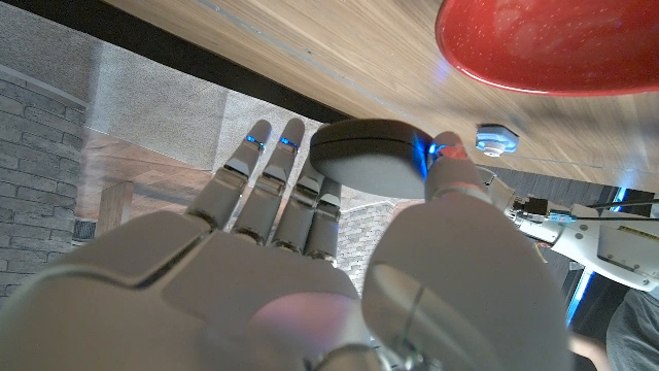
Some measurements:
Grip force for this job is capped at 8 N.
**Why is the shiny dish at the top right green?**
It's red, not green.

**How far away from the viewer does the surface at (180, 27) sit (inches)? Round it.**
Depth: 18 in.

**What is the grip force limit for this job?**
8 N

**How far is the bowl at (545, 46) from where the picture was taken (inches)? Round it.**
Estimated at 7 in.

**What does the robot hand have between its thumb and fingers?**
A dark, rounded disc-like object

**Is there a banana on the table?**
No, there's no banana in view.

